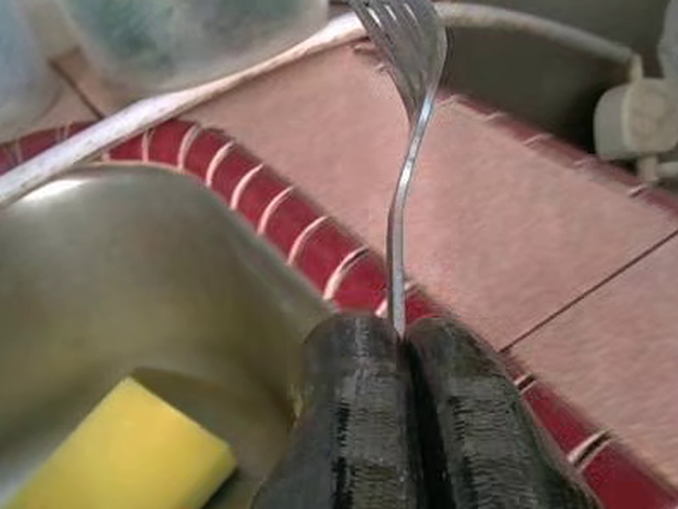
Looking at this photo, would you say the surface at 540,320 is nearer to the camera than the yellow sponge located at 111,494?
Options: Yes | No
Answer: Yes
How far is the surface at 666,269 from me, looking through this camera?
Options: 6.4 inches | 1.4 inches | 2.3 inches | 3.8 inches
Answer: 6.4 inches
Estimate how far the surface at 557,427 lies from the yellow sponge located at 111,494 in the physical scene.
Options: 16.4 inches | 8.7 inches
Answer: 8.7 inches
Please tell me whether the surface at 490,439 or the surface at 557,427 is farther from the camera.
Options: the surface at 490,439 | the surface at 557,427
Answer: the surface at 557,427
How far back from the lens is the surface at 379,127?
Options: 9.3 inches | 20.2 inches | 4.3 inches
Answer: 9.3 inches
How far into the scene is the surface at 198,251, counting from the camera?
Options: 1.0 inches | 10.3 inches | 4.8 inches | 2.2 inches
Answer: 10.3 inches
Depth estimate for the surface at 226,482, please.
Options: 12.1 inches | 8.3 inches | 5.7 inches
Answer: 12.1 inches
